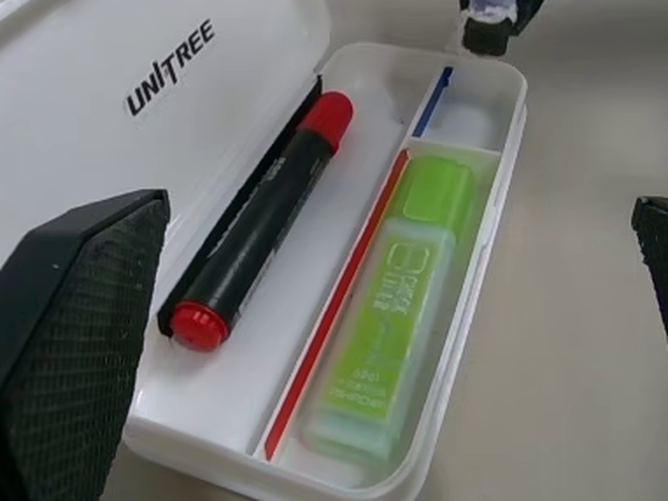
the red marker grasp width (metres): 0.017
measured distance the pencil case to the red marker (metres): 0.071
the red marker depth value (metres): 0.223
